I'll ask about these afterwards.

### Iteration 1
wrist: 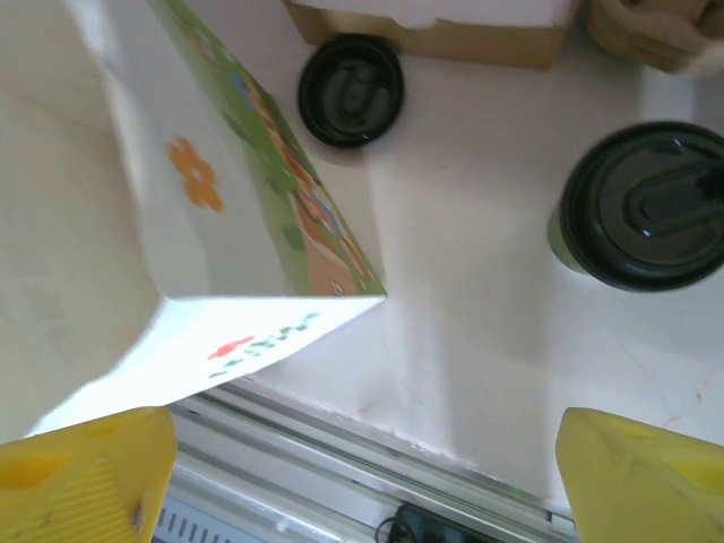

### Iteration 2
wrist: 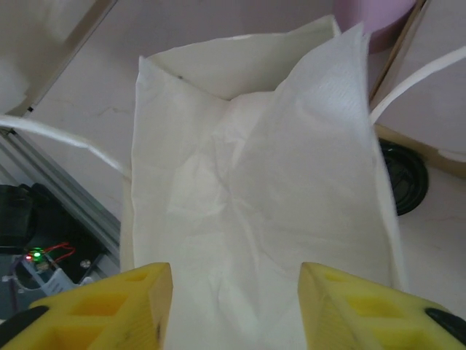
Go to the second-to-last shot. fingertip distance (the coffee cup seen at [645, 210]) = 197 mm
